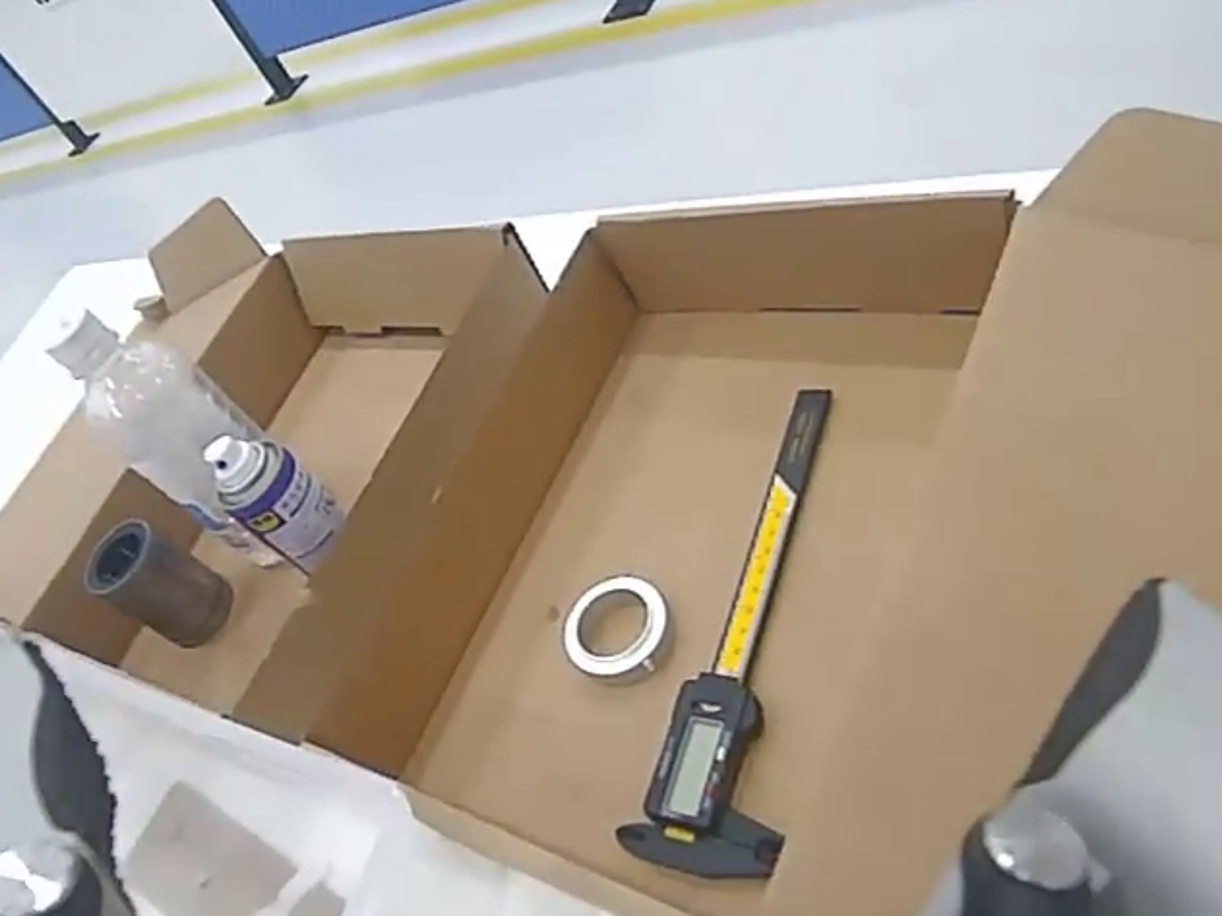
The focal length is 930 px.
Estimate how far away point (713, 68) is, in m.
2.120
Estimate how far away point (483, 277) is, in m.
0.529
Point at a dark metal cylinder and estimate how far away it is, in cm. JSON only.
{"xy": [136, 572], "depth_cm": 52.1}
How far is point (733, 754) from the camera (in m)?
0.366
